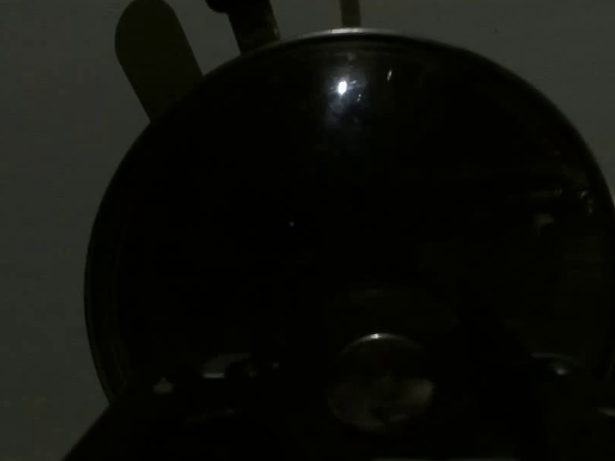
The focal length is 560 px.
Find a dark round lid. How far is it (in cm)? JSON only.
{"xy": [363, 163], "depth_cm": 19.1}
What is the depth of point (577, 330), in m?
0.197
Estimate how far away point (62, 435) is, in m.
0.376
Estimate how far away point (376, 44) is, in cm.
18.6
